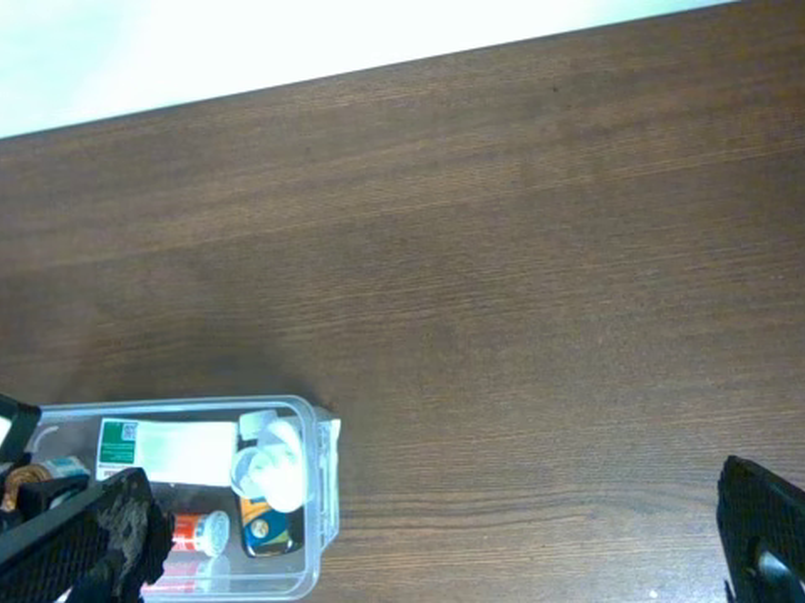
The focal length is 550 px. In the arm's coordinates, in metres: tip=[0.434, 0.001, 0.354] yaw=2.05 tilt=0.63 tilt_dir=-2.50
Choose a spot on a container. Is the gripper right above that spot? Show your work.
Container: pixel (238, 578)
Spot straight below the gripper: (469, 426)
Error right in the picture ~ -0.194 m
Error up in the picture ~ -0.127 m
Picture right, in the arm's axes = (cos(yaw), sin(yaw)) = (cos(2.05), sin(2.05)) = (-0.461, 0.887)
Picture up, in the arm's axes = (-sin(yaw), cos(yaw)) = (-0.887, -0.461)
Move = error right * picture right + error up * picture up = -0.194 * (-0.461, 0.887) + (-0.127) * (-0.887, -0.461) = (0.202, -0.114) m
Goal = tip + move = (0.434, 0.001) + (0.202, -0.114) = (0.636, -0.113) m
Length of the move = sqrt(0.202**2 + (-0.114)**2) = 0.232 m
Lined up (within 0.02 m)? 0.232 >= 0.02, so no
